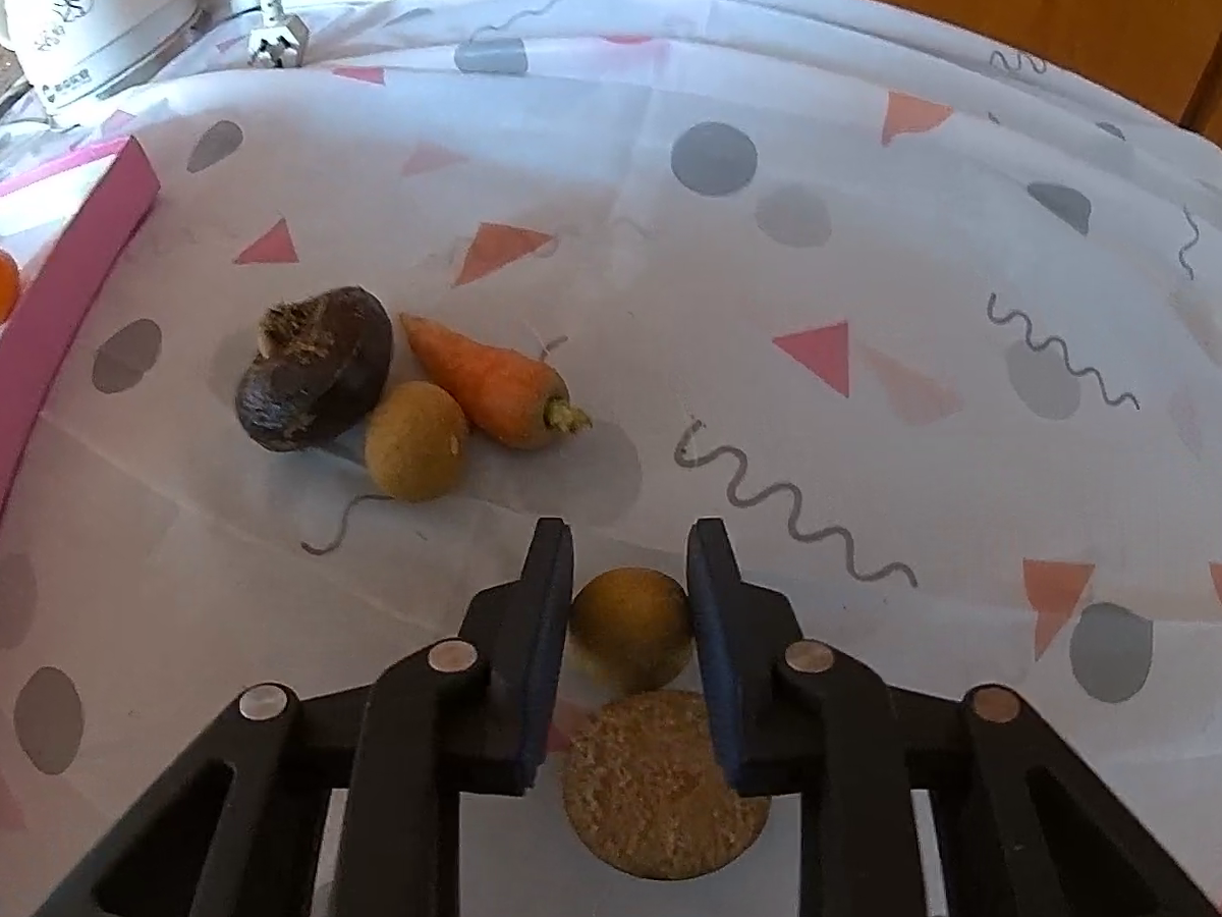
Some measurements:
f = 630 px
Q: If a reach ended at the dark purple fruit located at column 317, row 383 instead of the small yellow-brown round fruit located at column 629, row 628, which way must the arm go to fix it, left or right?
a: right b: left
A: a
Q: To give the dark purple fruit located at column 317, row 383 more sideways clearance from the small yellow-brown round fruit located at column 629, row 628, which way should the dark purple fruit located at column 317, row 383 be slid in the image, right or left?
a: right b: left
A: b
